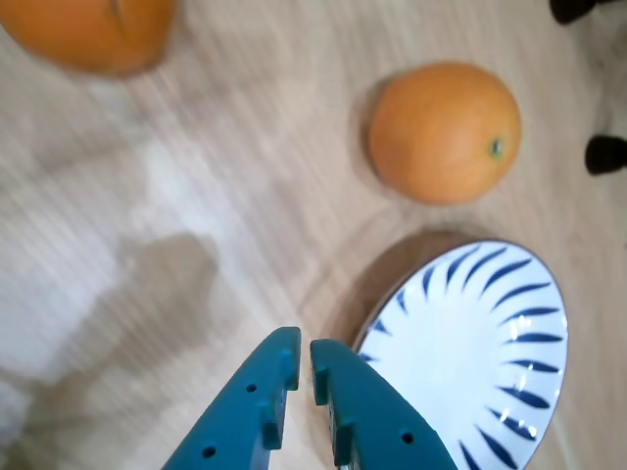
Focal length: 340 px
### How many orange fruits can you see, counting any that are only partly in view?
Two

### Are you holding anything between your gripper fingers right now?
No

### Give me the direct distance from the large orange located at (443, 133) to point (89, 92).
About 18 cm

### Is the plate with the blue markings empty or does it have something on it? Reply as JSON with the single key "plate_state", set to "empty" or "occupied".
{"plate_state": "empty"}

